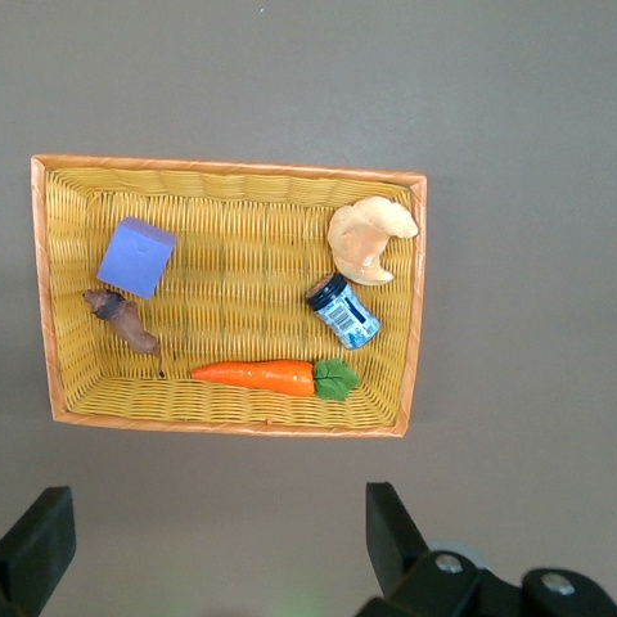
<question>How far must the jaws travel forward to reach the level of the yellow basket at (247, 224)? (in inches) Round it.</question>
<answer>16 in.</answer>
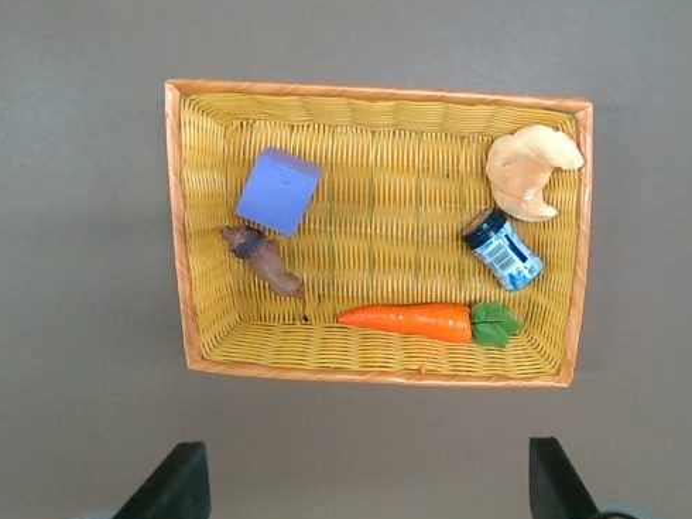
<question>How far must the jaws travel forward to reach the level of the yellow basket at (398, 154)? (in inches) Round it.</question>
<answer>16 in.</answer>
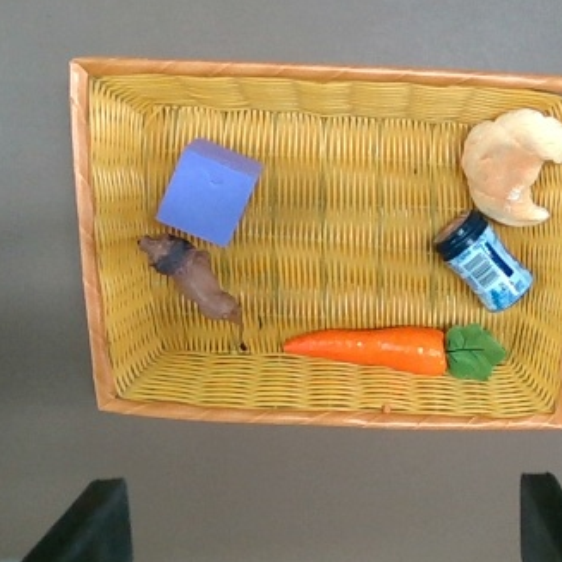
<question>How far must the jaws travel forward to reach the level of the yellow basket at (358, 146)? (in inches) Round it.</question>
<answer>16 in.</answer>
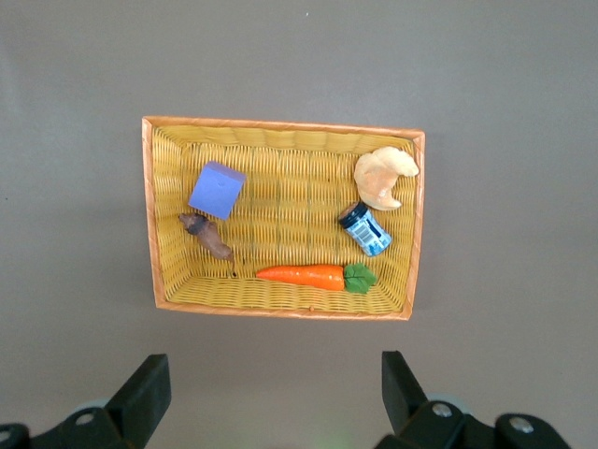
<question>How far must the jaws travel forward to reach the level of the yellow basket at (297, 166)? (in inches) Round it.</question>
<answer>16 in.</answer>
